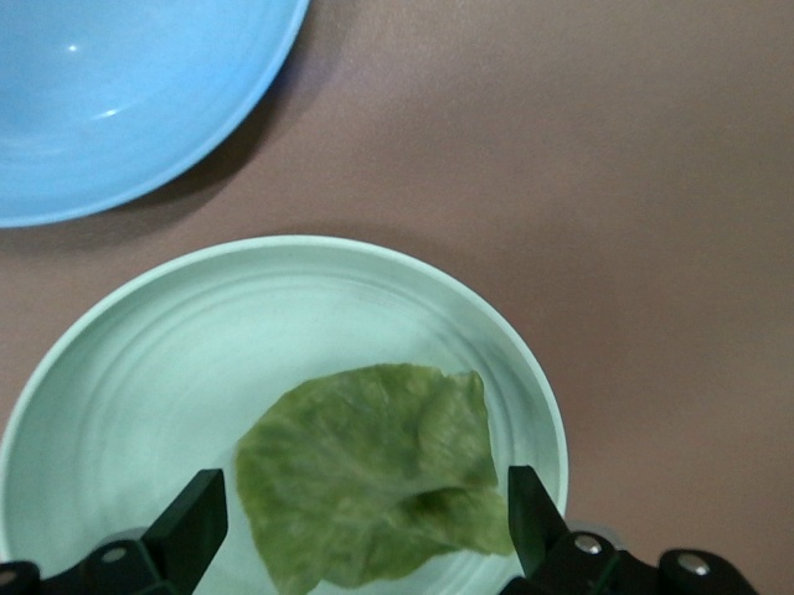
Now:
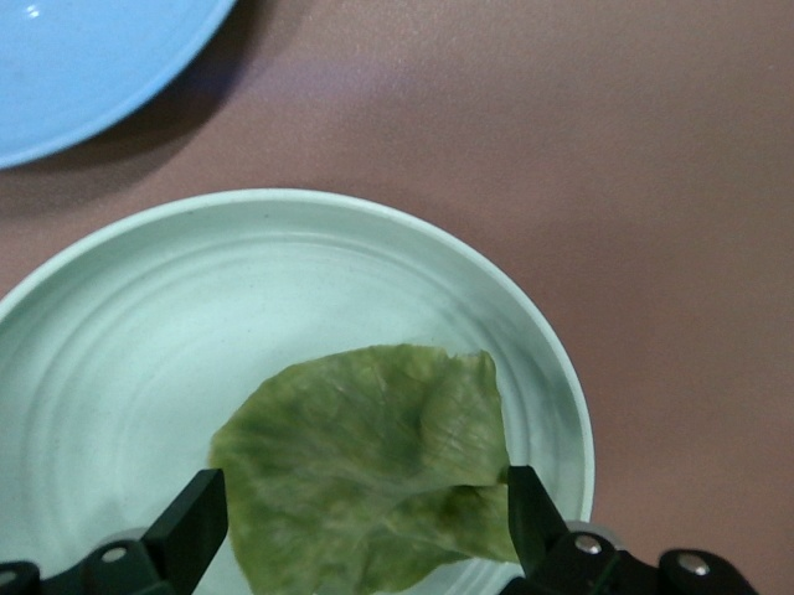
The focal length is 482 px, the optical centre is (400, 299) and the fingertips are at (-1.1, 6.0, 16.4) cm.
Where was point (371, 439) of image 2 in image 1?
[375, 445]
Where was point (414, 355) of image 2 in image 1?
[414, 373]
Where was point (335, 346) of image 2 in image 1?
[346, 363]
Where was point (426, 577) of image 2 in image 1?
[421, 566]
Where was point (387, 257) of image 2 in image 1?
[392, 288]
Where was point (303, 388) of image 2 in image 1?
[317, 400]
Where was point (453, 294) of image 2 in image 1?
[448, 320]
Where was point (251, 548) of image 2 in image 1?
[269, 538]
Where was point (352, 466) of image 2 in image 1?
[358, 468]
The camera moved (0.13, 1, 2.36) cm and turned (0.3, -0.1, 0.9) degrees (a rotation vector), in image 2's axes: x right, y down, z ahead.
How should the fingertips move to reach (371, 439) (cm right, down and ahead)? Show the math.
Match in image 1: (375, 445)
Lens distortion: small
With the camera's turn undone = (375, 445) rotated by (-0.3, 0.1, -0.9) degrees = (378, 448)
Parallax in y = 448 − 439 = 9 px, too small to triangulate
Depth ≈ 15.0 cm
Right of the camera = (x − centre x) × depth / focal length = (371 − 400) × 15.0 / 482 = -0.9 cm
Down from the camera = (y − centre y) × depth / focal length = (439 − 299) × 15.0 / 482 = 4.4 cm
Offset = (right, down, depth) − fingertips = (-0.9, 4.4, 15.0) − (-1.1, 6.0, 16.4) = (0.2, -1.6, -1.4) cm
Between the fingers? maybe
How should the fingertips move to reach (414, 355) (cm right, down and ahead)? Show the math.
Match in image 1: (414, 373)
Lens distortion: small
With the camera's turn undone = (414, 373) rotated by (-0.3, 0.1, -0.9) degrees = (416, 375)
Parallax in y = 375 − 355 = 20 px
Pixels from centre = 375 − 299 = 76 px
Depth = (focal length × move down − pixels from centre × move ahead) / parallax = (482 × 1 − 76 × 2.36) / 20 = (482 − 179.36) / 20 = 302.64 / 20 = 15.1 cm
Right of the camera = (x − centre x) × depth / focal length = (414 − 400) × 15.1 / 482 = 0.4 cm
Down from the camera = (y − centre y) × depth / focal length = (355 − 299) × 15.1 / 482 = 1.8 cm
Offset = (right, down, depth) − fingertips = (0.4, 1.8, 15.1) − (-1.1, 6.0, 16.4) = (1.5, -4.2, -1.3) cm
Between the fingers? no
